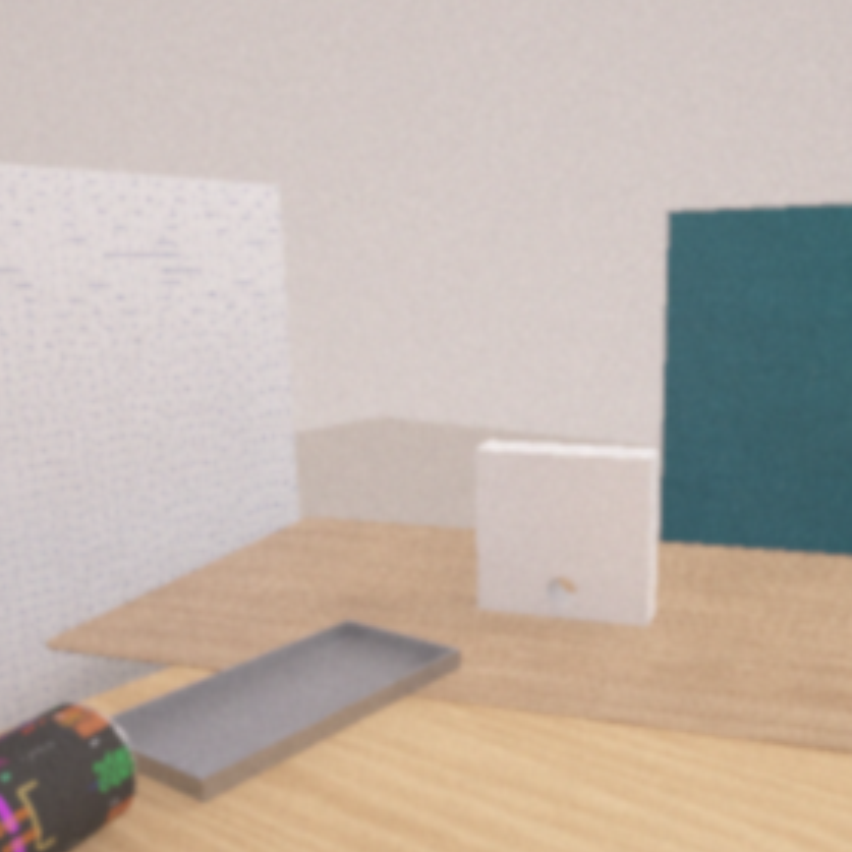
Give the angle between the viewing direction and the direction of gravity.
Approximately 81 deg.
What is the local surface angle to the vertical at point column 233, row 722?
Approximately 90 deg.
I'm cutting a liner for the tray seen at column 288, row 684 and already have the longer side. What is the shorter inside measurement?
Approximately 10 centimeters.
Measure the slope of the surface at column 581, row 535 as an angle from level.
Approximately 90 deg.
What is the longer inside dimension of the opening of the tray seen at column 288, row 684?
Approximately 22 centimeters.
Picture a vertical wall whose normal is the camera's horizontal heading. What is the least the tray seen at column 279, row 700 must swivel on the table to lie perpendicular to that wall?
Approximately 40 deg.
